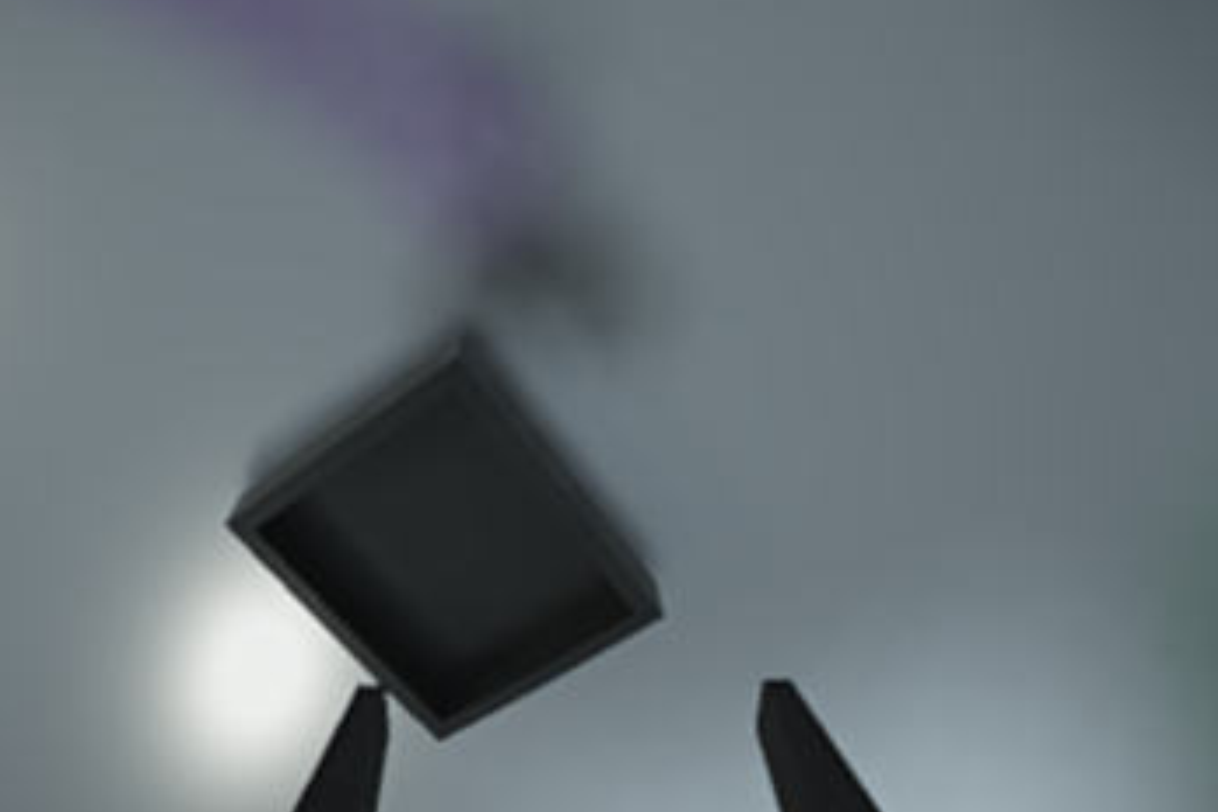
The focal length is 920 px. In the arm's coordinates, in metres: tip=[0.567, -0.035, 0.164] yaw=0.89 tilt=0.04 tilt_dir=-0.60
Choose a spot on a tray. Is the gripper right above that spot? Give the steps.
Tray: pixel (446, 547)
Going straight down, the gripper lands at: (558, 497)
Offset right in the picture ~ -0.033 m
Offset up in the picture ~ -0.026 m
Picture right, in the arm's axes = (cos(yaw), sin(yaw)) = (cos(0.89), sin(0.89)) = (0.629, 0.777)
Picture up, in the arm's axes = (-sin(yaw), cos(yaw)) = (-0.777, 0.629)
Move = offset right * picture right + offset up * picture up = -0.033 * (0.629, 0.777) + (-0.026) * (-0.777, 0.629) = (-0.001, -0.042) m
New position = tip + move = (0.567, -0.035) + (-0.001, -0.042) = (0.566, -0.077) m
Distance to move = sqrt((-0.001)**2 + (-0.042)**2) = 0.042 m
Lined up (within 0.02 m)? 0.042 >= 0.02, so no
